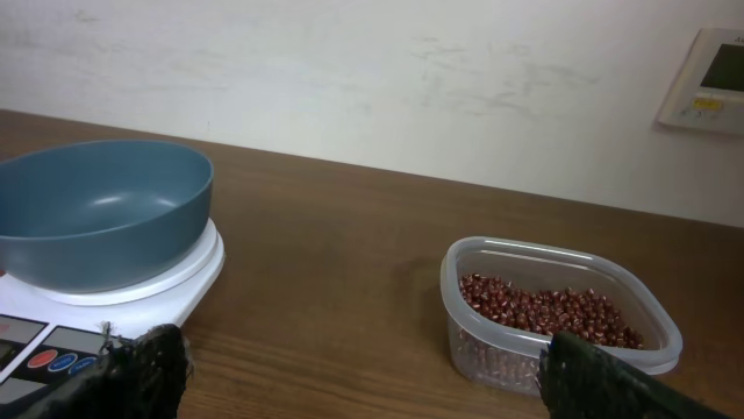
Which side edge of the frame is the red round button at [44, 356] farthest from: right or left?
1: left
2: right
2
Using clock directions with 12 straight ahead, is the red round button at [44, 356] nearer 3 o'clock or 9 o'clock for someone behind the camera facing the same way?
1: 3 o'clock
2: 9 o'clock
2
